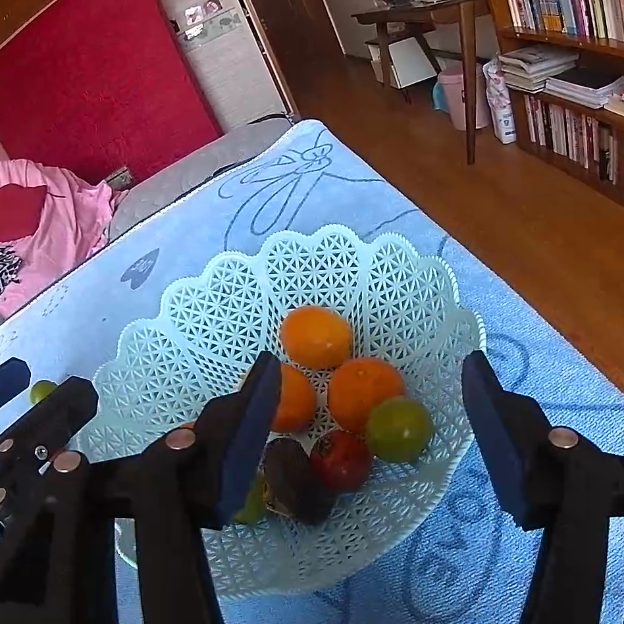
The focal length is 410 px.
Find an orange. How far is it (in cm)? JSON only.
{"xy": [363, 381], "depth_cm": 18.5}
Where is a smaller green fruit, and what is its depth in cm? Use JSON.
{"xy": [399, 429], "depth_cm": 15.4}
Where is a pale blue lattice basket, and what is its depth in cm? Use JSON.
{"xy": [399, 301], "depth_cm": 23.0}
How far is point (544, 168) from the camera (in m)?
1.612
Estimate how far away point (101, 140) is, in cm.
256.5
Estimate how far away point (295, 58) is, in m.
4.951
